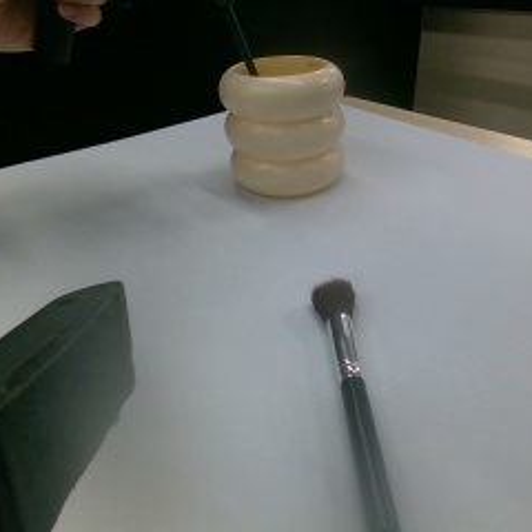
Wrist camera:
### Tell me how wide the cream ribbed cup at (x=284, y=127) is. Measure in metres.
0.099 m

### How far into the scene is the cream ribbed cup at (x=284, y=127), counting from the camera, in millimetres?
373 mm

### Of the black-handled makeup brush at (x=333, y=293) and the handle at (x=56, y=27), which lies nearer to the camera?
the black-handled makeup brush

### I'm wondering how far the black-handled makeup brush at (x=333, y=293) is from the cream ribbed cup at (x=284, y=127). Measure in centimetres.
16.3 cm

